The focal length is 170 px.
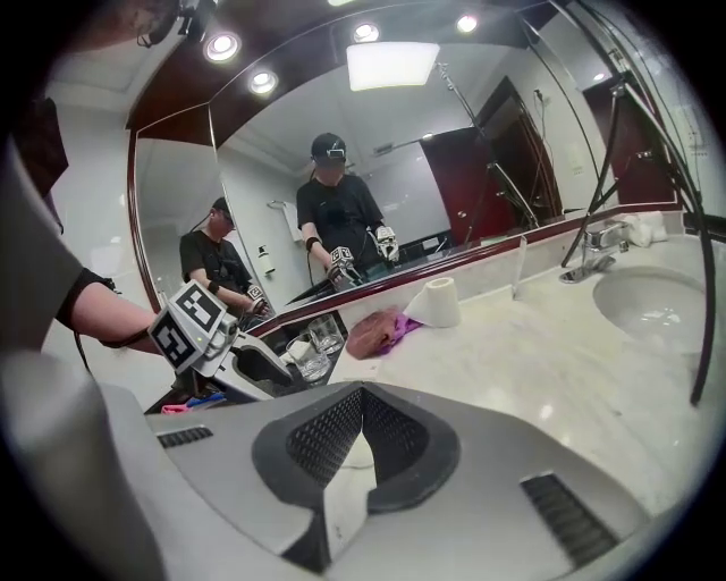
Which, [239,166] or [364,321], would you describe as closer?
[364,321]

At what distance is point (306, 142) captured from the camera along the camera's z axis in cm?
124.8

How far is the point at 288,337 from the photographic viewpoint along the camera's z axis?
0.587m

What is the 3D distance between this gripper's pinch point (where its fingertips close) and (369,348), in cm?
27.5

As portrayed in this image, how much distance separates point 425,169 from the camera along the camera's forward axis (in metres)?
2.019

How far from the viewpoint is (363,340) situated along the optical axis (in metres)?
0.417

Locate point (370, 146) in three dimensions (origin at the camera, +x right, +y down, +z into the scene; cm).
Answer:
(5.7, -177.9, 167.9)

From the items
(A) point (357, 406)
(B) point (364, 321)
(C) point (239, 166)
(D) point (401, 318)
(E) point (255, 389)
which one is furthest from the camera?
(C) point (239, 166)

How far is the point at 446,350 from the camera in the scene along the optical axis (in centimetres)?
31.1

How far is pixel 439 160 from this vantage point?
1.389 meters

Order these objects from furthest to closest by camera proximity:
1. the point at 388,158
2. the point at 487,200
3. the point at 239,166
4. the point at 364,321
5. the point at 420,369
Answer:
the point at 388,158 > the point at 487,200 > the point at 239,166 > the point at 364,321 > the point at 420,369

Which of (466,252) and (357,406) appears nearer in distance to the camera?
(357,406)

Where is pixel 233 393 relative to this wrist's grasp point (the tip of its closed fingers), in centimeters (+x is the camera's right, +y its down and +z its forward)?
(-15.6, 6.8, 5.5)

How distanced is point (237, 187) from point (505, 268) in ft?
4.676

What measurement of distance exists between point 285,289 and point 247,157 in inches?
43.44

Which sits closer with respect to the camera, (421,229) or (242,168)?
(242,168)

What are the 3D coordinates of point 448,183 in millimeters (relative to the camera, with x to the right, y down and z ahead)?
(839, -1126, 1447)

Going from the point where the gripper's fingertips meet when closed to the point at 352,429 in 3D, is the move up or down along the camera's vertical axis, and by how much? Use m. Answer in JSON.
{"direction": "down", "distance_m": 0.023}

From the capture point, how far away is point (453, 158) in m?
1.352

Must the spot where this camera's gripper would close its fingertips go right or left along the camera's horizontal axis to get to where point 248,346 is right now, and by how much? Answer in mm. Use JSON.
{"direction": "left", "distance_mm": 169}

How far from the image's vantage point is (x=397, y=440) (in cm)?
6.3

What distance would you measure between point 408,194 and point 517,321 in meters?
2.458

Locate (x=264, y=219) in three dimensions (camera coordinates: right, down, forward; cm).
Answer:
(-71.2, -53.1, 104.8)

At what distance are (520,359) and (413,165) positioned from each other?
268.7 cm

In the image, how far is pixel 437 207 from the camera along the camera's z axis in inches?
87.56

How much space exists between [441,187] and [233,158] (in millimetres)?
1811

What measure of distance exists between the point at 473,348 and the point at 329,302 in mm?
397
